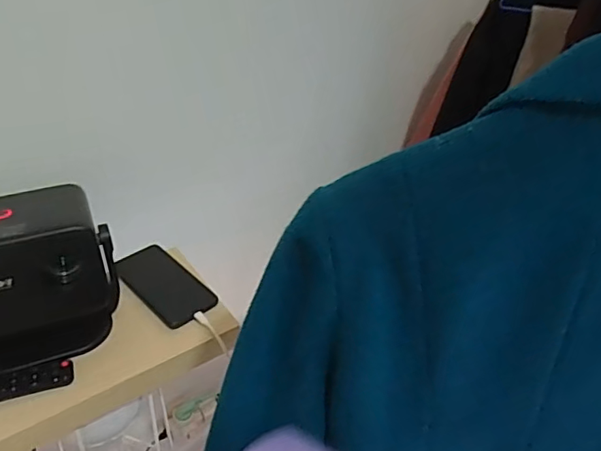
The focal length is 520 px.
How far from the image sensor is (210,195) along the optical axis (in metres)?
1.02

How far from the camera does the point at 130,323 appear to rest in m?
0.67

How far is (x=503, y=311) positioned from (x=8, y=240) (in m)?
0.47

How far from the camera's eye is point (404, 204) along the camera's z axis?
12.93 inches

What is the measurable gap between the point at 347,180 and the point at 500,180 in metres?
0.10

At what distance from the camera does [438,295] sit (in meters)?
0.37

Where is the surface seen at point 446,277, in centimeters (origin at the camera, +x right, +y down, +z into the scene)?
(10.1, 3.6, 36.4)

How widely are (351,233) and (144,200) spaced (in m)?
0.71

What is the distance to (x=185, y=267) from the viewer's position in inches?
29.69

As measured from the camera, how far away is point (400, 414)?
1.401 feet

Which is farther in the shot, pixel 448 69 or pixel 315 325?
pixel 448 69

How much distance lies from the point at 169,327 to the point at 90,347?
0.331 feet

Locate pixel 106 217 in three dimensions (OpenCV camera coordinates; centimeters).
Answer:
(-34.7, -1.3, 92.2)

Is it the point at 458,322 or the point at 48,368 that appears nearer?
the point at 458,322

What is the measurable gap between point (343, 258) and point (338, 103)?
91.9cm

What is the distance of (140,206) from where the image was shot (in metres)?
0.95

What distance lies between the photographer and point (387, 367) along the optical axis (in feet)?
1.31

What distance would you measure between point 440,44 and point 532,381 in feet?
3.39

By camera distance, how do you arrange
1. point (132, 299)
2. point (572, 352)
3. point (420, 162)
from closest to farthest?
point (420, 162) < point (572, 352) < point (132, 299)

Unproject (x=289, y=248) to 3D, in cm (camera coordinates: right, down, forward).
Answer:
(-0.8, 1.5, 34.5)

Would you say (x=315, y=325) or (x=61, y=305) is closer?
(x=315, y=325)

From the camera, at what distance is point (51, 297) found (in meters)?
0.55

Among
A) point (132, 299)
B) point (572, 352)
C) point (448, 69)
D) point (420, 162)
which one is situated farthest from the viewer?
point (448, 69)
